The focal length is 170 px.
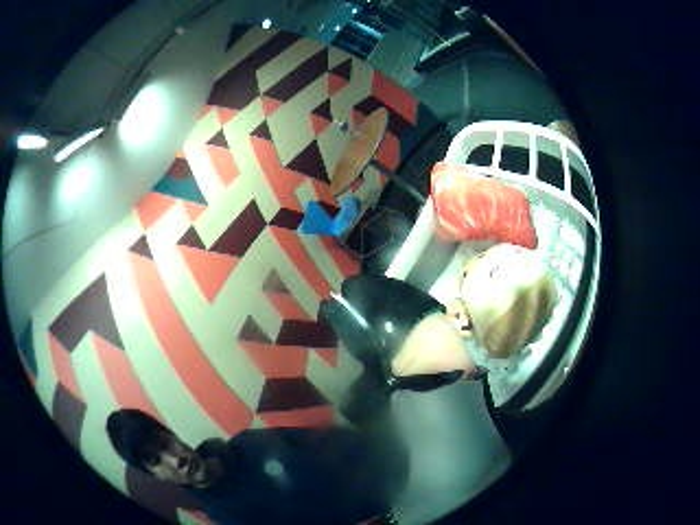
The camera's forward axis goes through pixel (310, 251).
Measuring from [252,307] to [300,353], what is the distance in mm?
533

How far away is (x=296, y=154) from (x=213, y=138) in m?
1.14

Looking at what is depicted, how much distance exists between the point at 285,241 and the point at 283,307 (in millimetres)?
825

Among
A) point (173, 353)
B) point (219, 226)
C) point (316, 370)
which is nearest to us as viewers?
point (173, 353)

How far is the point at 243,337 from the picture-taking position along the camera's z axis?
1.09m

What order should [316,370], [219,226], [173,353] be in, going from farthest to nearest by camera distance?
[219,226] > [316,370] > [173,353]

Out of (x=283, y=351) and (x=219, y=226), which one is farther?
(x=219, y=226)

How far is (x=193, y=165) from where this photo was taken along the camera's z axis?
5.835 feet

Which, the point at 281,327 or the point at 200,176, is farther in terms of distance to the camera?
the point at 200,176

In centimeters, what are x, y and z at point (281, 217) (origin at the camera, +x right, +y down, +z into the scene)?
(-37.7, -43.0, 213.9)

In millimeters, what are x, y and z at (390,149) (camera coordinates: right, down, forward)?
(1153, -1466, 2080)

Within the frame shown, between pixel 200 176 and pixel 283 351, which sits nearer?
pixel 283 351

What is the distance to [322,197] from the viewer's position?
2300mm

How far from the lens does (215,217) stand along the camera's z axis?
1.68 m

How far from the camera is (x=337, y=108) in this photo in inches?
70.94

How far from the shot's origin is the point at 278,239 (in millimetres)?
1968

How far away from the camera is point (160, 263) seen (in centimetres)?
112.9

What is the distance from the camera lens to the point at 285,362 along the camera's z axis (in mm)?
1090

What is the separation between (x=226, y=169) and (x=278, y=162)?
68.5 centimetres

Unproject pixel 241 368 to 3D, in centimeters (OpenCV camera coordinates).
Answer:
(-44.8, 76.9, 91.4)

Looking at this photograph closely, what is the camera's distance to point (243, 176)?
1.97m

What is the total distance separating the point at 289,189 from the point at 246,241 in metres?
0.95

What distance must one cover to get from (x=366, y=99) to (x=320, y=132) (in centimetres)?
85.1
